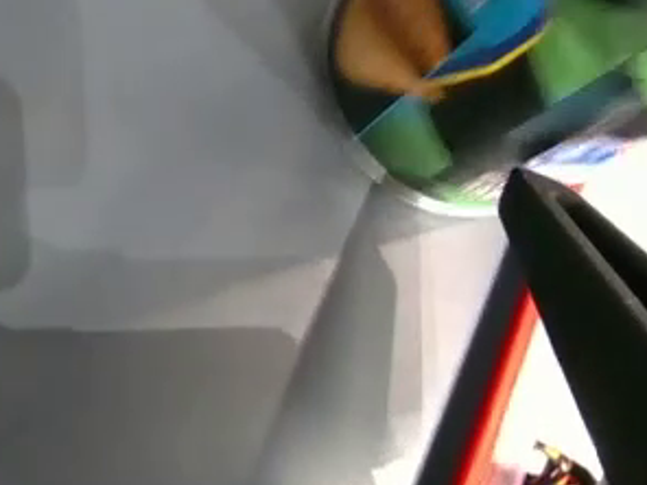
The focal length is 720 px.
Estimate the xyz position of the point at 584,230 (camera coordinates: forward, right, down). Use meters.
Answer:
(0.119, 0.039, -0.002)

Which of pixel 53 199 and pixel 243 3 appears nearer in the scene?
pixel 53 199

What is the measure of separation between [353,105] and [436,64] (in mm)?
30

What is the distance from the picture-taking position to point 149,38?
15.1 centimetres

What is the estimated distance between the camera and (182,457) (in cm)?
13.3

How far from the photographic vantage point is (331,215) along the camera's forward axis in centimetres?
15.4

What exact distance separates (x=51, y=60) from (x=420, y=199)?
8.4 cm

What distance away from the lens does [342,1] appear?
6.23 inches

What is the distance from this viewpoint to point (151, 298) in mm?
138

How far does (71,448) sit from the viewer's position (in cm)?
12.7

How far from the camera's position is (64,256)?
135mm

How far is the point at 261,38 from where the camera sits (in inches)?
6.24

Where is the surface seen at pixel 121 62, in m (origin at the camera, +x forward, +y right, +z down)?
(0.147, -0.043, -0.038)

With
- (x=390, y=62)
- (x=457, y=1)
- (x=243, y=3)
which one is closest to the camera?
(x=457, y=1)

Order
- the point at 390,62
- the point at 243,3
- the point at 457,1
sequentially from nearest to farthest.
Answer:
the point at 457,1 → the point at 390,62 → the point at 243,3

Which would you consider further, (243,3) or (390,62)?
(243,3)

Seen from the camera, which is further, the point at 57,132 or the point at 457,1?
the point at 57,132

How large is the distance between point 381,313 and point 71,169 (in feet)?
0.230

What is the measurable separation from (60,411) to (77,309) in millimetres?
20

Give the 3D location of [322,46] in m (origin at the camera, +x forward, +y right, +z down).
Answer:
(0.162, -0.001, -0.044)

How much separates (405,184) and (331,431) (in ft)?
0.176

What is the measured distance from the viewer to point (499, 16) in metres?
0.113
